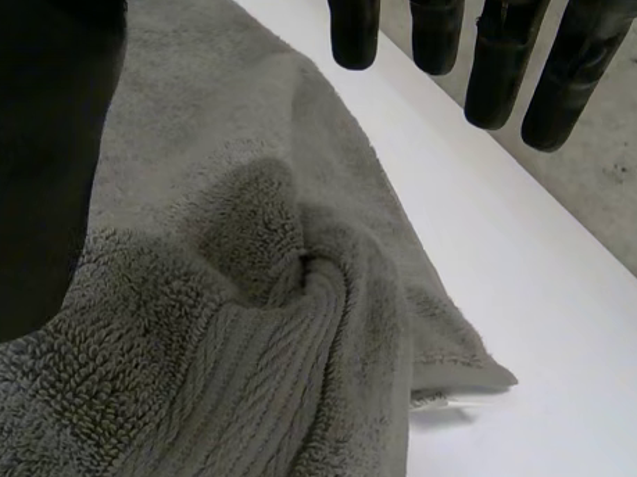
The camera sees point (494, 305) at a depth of 0.373 meters.
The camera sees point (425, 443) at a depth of 0.240 meters.
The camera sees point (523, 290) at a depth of 0.418 meters.
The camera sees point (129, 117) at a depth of 0.283 meters.
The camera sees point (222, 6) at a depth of 0.410 meters.
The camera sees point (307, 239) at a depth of 0.170 meters.
